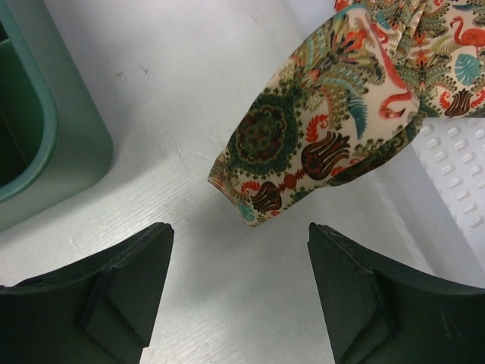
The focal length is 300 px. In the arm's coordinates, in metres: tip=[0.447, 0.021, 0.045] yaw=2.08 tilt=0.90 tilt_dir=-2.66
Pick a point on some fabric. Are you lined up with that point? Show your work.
Fabric: pixel (388, 64)
Where the gripper would land if lowered vertically: (233, 212)
Offset right in the image ≈ 0.042 m
Offset up in the image ≈ 0.049 m
Image right, in the arm's axes = (cos(yaw), sin(yaw)) = (cos(2.08), sin(2.08)) = (-0.487, 0.873)
Image up, in the arm's axes = (-sin(yaw), cos(yaw)) = (-0.873, -0.487)
Move = offset right · image right + offset up · image up = 0.042 · (-0.487, 0.873) + 0.049 · (-0.873, -0.487) = (-0.063, 0.013) m
Goal = tip + move = (0.447, 0.021) + (-0.063, 0.013) = (0.384, 0.034) m
Length of the move = √((-0.063)² + 0.013²) = 0.064 m
Lined up (within 0.02 m)? 0.064 ≥ 0.02, so no
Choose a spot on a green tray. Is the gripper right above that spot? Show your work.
Green tray: pixel (56, 145)
Where the gripper would land if lowered vertically: (233, 212)
Offset right in the image ≈ -0.066 m
Offset up in the image ≈ 0.030 m
Image right, in the arm's axes = (cos(yaw), sin(yaw)) = (cos(2.08), sin(2.08)) = (-0.487, 0.873)
Image up, in the arm's axes = (-sin(yaw), cos(yaw)) = (-0.873, -0.487)
Move = offset right · image right + offset up · image up = -0.066 · (-0.487, 0.873) + 0.030 · (-0.873, -0.487) = (0.006, -0.072) m
Goal = tip + move = (0.447, 0.021) + (0.006, -0.072) = (0.453, -0.051) m
Length of the move = √(0.006² + (-0.072)²) = 0.072 m
Lined up (within 0.02 m)? 0.072 ≥ 0.02, so no
